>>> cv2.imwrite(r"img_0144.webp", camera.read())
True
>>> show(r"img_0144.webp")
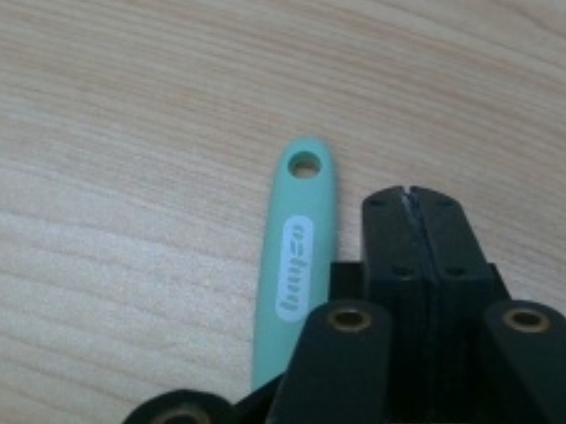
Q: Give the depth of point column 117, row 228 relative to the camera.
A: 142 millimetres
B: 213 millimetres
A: A
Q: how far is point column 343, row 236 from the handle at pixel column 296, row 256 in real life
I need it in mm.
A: 15 millimetres
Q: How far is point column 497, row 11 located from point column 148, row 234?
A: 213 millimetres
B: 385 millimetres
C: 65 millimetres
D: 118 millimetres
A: D
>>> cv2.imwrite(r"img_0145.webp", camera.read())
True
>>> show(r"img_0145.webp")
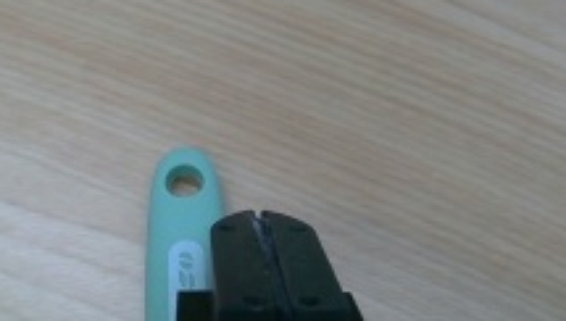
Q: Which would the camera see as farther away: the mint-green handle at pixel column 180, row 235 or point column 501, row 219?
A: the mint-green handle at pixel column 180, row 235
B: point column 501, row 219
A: B
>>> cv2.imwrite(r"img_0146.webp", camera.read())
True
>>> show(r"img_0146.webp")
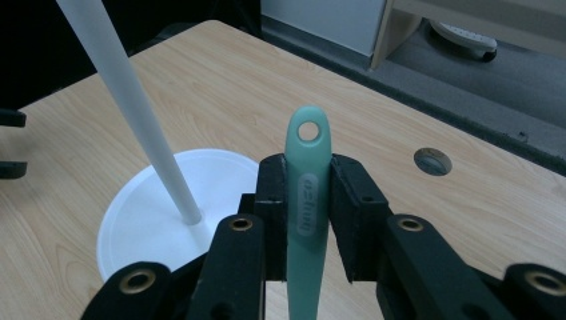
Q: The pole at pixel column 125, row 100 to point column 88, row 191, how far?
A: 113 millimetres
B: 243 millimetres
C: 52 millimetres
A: B
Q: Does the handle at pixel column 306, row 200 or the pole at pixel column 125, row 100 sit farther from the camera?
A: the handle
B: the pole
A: B
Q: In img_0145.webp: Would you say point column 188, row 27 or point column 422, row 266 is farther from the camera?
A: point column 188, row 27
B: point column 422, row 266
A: A
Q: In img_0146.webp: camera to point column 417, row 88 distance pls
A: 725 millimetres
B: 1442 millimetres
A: B
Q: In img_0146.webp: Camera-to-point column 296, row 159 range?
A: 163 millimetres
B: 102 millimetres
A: B
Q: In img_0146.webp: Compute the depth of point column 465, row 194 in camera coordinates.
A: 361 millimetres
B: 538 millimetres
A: A
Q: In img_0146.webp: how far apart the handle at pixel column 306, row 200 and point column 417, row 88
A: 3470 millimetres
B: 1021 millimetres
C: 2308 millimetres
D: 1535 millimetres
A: D
